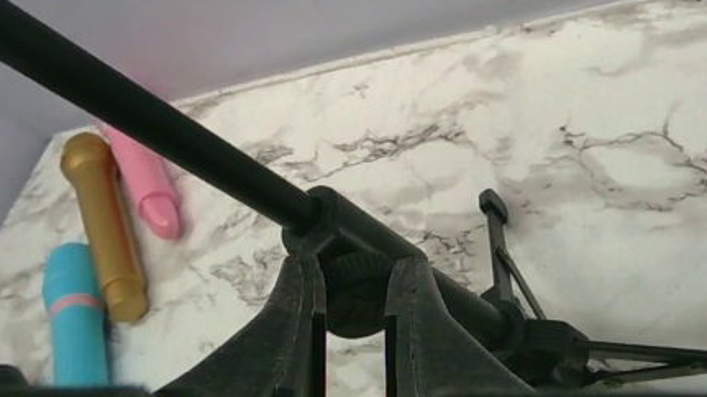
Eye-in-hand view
Moving straight along its axis, the tool tip reaches the level of the pink cylinder at column 143, row 189 after twenty-four centimetres.
The gap from the gripper tips to the gold cylinder at column 110, row 230 is around forty-one centimetres.
To reach the pink cylinder at column 143, row 189, the hand has to go left.
